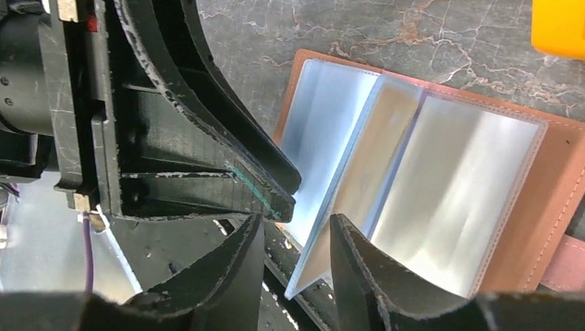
Between point <219, 22> and point <436, 157>, the one that lies farther from the camera is point <219, 22>.
Between point <126, 165> and point <284, 73>, the one that lies farther from the camera is point <284, 73>.
In this image, the depth of point <312, 73> is roughly 226 mm.
The real-world distance between point <219, 22> and point <379, 182> is approximately 187 mm.
The real-world distance between point <312, 73> and point <126, 165> is approximately 112 mm.
